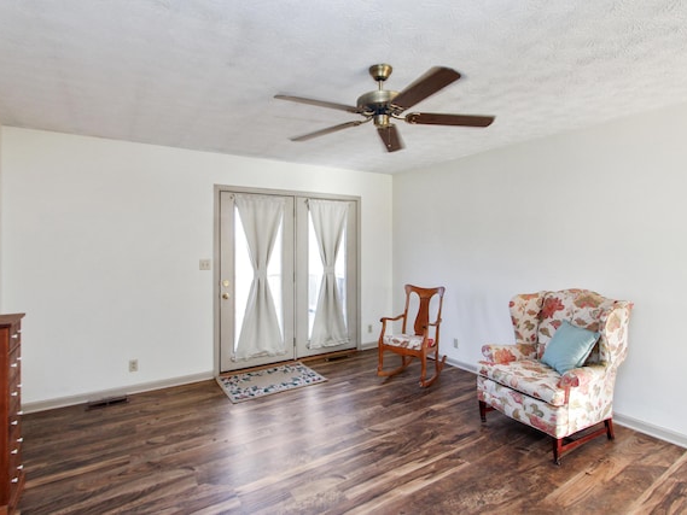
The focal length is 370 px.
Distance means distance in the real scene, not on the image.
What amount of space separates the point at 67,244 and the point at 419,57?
133 inches

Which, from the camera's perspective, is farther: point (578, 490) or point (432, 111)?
point (432, 111)

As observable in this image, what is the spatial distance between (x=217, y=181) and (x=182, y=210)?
49cm

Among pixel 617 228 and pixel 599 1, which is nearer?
pixel 599 1

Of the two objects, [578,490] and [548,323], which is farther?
[548,323]

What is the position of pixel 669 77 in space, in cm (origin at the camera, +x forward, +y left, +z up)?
(218, -197, 108)

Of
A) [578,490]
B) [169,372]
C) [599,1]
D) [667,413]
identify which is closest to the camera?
[599,1]

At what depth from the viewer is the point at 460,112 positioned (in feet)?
8.94

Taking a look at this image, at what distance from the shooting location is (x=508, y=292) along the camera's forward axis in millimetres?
3810

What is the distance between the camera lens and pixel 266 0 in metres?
1.52

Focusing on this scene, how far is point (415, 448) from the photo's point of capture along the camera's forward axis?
104 inches

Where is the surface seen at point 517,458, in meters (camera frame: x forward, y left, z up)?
(2.50, -1.19, -1.38)

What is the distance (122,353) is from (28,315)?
815 mm

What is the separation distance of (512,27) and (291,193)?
10.5ft

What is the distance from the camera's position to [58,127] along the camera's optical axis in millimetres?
3201

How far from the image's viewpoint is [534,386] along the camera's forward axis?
2560mm

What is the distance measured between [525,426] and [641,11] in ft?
9.24

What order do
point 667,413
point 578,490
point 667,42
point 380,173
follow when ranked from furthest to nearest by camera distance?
1. point 380,173
2. point 667,413
3. point 578,490
4. point 667,42

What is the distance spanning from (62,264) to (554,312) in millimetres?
4331

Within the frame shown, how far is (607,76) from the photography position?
2170mm

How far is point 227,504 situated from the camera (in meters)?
2.12

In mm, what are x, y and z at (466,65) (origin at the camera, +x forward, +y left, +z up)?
(2044, -686, 1066)

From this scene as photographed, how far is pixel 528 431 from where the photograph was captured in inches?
113
